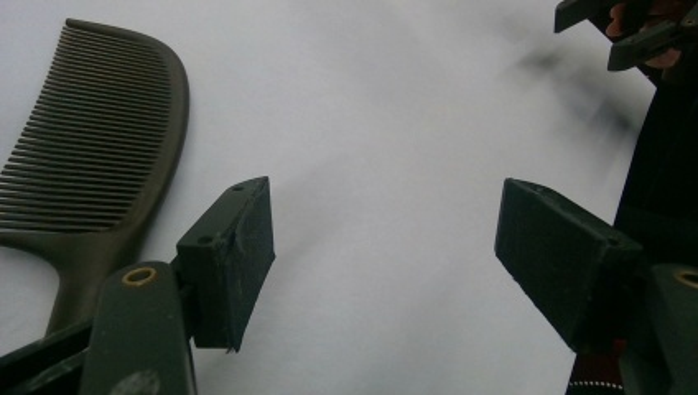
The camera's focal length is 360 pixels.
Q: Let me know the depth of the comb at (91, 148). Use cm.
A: I'd estimate 13.4 centimeters.
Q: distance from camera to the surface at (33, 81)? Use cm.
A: Approximately 13.9 centimeters.
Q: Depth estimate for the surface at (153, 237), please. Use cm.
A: Its depth is about 13.2 centimeters.
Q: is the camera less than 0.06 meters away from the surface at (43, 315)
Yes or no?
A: No.
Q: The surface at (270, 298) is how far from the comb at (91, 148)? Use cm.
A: ~8.9 centimeters
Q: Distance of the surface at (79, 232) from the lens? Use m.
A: The camera is 0.118 meters from the surface at (79, 232).
